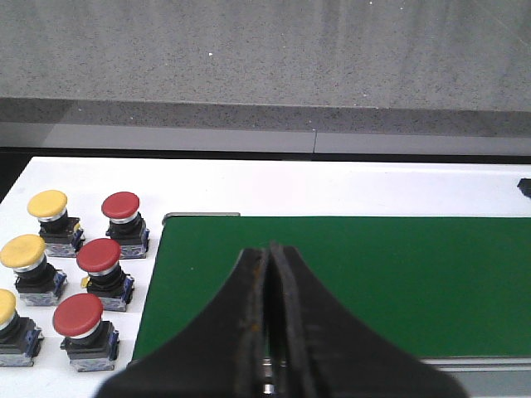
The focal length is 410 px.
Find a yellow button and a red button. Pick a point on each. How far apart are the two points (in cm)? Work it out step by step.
Yellow button: at (46, 203), depth ≈ 42.5 cm
Red button: at (78, 314), depth ≈ 33.4 cm
Gap in the image plane ≈ 11.3 cm
Depth gap = 42.5 - 33.4 = 9.1 cm
Total distance = √(gap in the image plane² + depth gap²) = √(11.3² + 9.1²) = 14.5 cm
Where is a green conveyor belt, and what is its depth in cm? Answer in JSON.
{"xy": [440, 283], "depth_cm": 36.7}
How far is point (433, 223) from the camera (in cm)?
42.3
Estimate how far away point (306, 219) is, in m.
0.424
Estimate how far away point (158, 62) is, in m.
0.630
